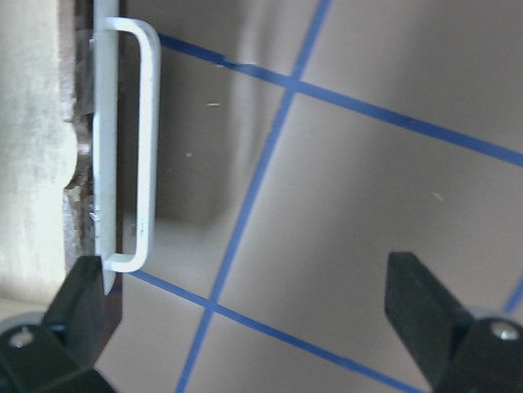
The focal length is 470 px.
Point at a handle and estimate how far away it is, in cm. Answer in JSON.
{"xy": [108, 23], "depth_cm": 27.4}
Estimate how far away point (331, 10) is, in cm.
37.5
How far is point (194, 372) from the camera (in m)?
0.500
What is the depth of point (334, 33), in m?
0.379
